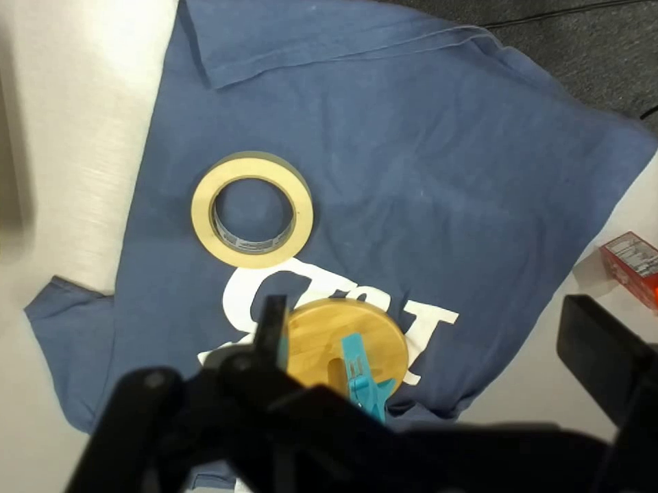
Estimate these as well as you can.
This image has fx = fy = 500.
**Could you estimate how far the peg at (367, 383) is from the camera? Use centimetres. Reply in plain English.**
The peg at (367, 383) has a depth from the camera of 48.9 centimetres.

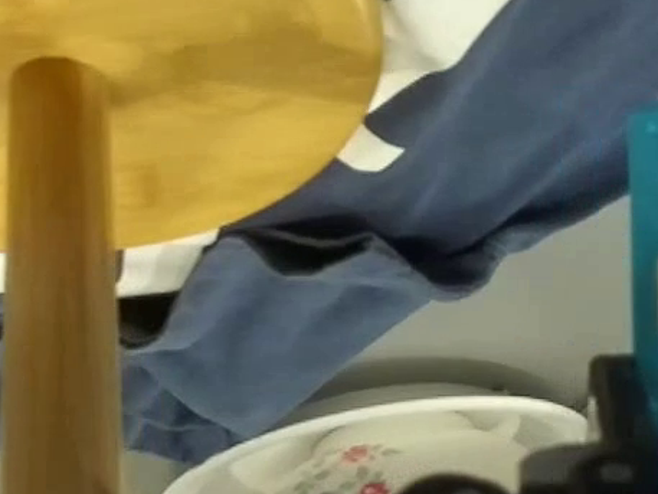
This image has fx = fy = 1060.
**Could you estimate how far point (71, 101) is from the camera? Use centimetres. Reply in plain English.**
Point (71, 101) has a depth from the camera of 26.1 centimetres.

